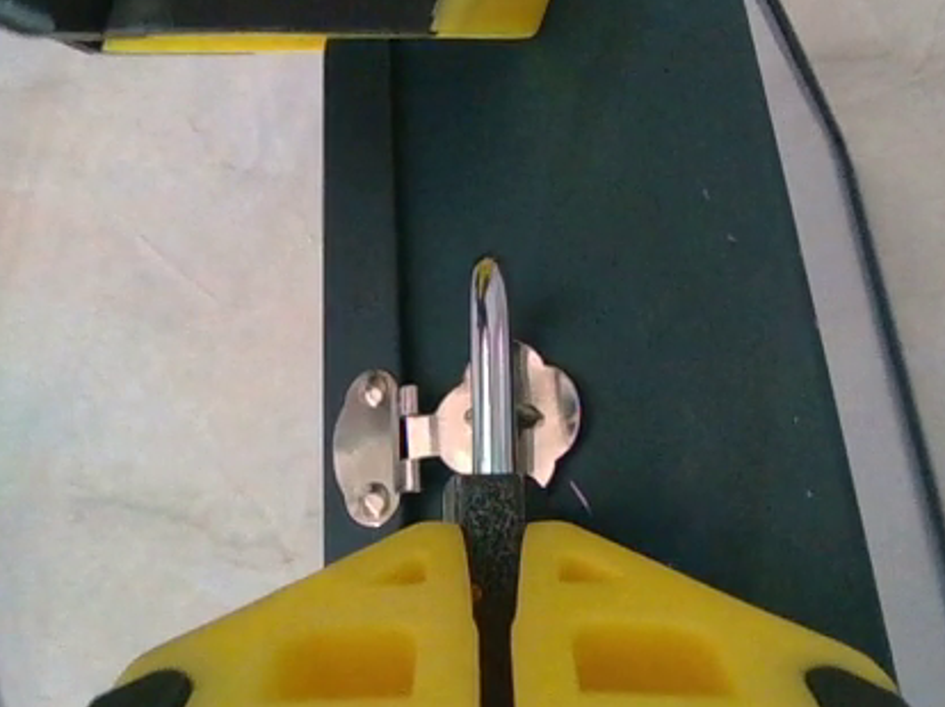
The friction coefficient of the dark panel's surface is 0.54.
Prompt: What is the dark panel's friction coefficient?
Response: The dark panel's friction coefficient is 0.54.

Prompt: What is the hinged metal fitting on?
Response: The dark panel

Prompt: Compute the displacement from the fingertips to the silvery shackle located at (487, 359) in the end-effector frame. Answer in millimetres.
Response: Left: 1 millimetre, then up: 13 millimetres, then forward: 21 millimetres

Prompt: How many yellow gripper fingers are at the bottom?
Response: There are two yellow gripper fingers at the bottom.

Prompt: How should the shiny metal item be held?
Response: Firmly, by its black part

Prompt: Is the spot located at (651, 210) rightward of where the gripper currently is?
Response: Yes

Prompt: how should the end effector move to reach the spot located at (491, 502), relative to itself
Answer in millimetres.
Response: Left: 0 millimetres, then up: 8 millimetres, then forward: 1 millimetre

